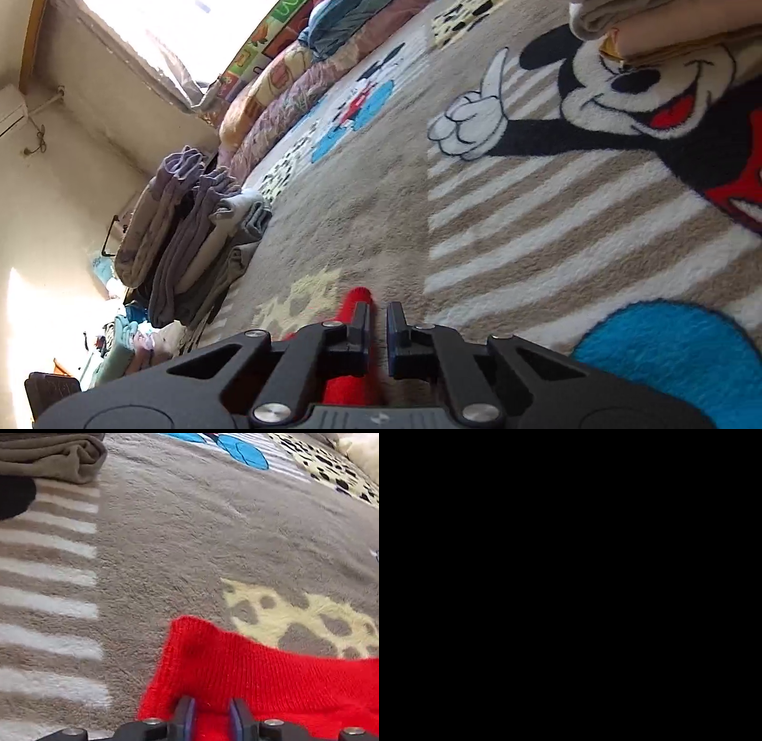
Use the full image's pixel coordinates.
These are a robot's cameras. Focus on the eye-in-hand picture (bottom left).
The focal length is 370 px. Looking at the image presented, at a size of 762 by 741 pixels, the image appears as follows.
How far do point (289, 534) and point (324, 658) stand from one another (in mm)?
147

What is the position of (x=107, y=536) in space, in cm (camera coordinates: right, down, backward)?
(-5.1, -3.2, -22.1)

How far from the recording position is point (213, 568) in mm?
240

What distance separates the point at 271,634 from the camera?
21.4cm

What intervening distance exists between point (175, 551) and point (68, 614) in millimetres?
92

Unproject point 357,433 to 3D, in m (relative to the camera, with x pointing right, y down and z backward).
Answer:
(0.475, -0.457, -0.916)

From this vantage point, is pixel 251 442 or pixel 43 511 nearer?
pixel 43 511

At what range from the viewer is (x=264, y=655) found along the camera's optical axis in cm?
18.3

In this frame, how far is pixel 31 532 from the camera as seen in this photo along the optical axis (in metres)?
0.20

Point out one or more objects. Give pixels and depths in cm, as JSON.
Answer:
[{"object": "cartoon blanket", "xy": [206, 511], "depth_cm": 29.3}]

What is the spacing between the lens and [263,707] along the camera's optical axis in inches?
6.31

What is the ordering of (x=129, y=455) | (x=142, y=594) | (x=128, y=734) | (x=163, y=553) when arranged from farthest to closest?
1. (x=129, y=455)
2. (x=163, y=553)
3. (x=142, y=594)
4. (x=128, y=734)

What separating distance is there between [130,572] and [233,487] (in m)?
0.19

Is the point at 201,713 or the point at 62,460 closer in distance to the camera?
the point at 201,713

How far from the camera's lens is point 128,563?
8.22 inches

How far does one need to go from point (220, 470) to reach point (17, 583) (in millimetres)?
272

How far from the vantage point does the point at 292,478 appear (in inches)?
18.88

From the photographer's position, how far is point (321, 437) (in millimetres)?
870
